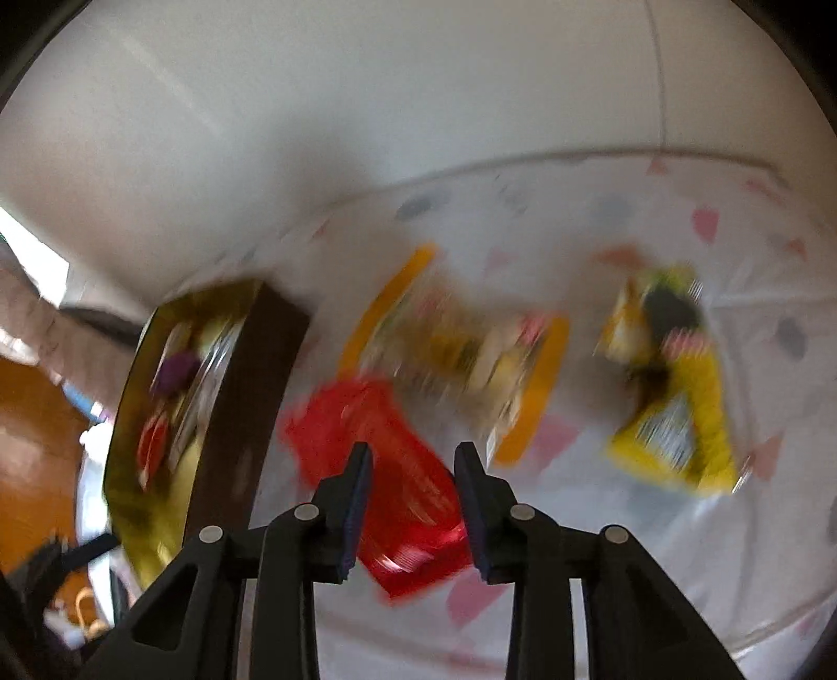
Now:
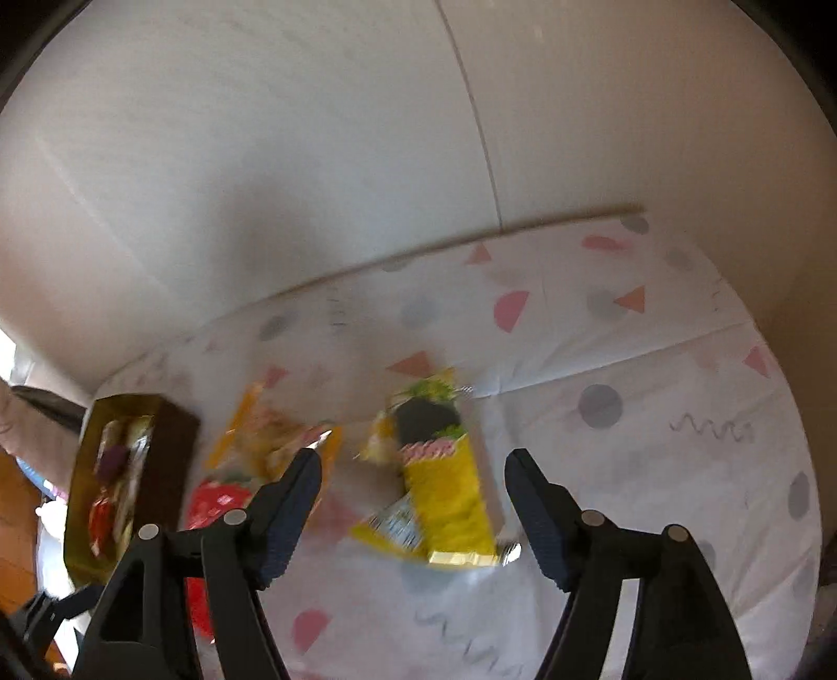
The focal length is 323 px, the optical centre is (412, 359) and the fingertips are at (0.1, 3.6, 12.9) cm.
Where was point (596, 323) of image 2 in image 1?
[776, 258]
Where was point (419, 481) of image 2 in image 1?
[690, 381]
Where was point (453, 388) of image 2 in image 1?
[690, 284]
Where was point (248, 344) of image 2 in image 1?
[378, 228]
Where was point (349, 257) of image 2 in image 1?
[506, 148]
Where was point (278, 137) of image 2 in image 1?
out of view
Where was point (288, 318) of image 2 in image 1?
[438, 197]
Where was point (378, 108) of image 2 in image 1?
out of view
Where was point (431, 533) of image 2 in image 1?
[707, 446]
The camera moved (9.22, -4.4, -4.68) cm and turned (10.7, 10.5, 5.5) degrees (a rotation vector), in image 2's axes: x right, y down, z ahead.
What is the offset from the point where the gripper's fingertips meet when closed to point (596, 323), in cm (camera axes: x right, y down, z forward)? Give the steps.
Match in image 1: (776, 258)
Lens distortion: too large to triangulate
Depth ≈ 20.7 cm
Right of the camera ≈ 13.4 cm
Down from the camera ≈ -2.7 cm
Offset = (right, down, depth) − fingertips = (13.4, -2.7, 20.7) − (0.1, 3.6, 12.9) = (13.3, -6.3, 7.8) cm
Between the fingers? no
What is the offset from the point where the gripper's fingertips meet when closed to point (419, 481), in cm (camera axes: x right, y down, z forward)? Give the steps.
Match in image 1: (690, 381)
Lens distortion: too large to triangulate
Depth ≈ 16.1 cm
Right of the camera ≈ 0.4 cm
Down from the camera ≈ 6.4 cm
Offset = (right, down, depth) − fingertips = (0.4, 6.4, 16.1) − (0.1, 3.6, 12.9) = (0.3, 2.8, 3.2) cm
Between the fingers? no
